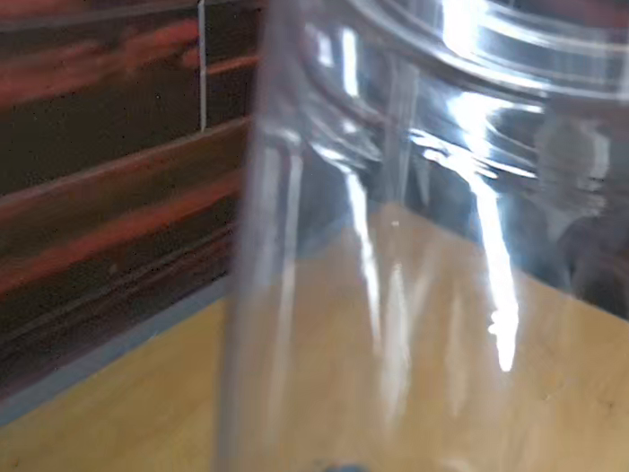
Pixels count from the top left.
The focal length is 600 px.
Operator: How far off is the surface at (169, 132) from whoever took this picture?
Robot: In this image, the depth of the surface at (169, 132) is roughly 598 millimeters.
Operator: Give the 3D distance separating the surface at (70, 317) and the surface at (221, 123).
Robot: Taking depth into account, the surface at (70, 317) and the surface at (221, 123) are 196 millimeters apart.
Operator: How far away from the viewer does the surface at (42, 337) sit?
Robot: The distance from the camera to the surface at (42, 337) is 589 millimeters.
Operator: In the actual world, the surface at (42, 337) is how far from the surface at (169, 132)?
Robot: The Euclidean distance from the surface at (42, 337) to the surface at (169, 132) measures 181 millimeters.
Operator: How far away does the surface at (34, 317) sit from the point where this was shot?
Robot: Relative to the camera, the surface at (34, 317) sits at a depth of 577 millimeters.
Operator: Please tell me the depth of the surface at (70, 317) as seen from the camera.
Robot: The camera is separated from the surface at (70, 317) by 601 millimeters.
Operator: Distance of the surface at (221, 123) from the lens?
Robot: The distance from the camera to the surface at (221, 123) is 636 millimeters.
